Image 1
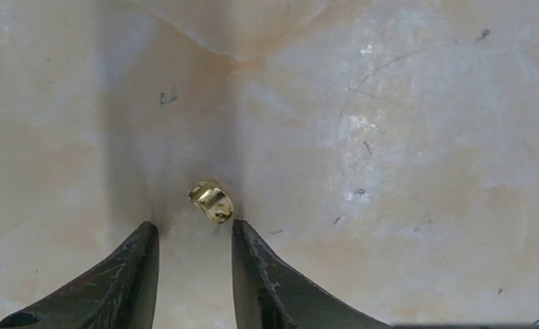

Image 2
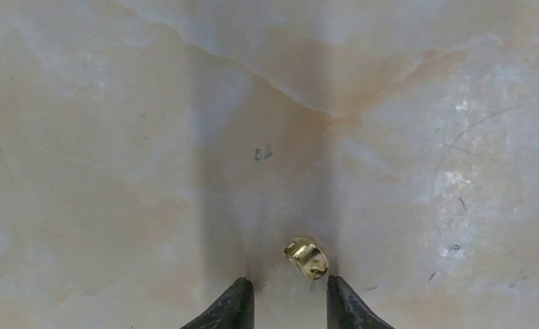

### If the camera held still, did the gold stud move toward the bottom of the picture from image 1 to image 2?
yes

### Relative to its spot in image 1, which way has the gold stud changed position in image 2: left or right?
right

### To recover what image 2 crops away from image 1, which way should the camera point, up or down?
down

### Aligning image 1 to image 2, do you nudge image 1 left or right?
right

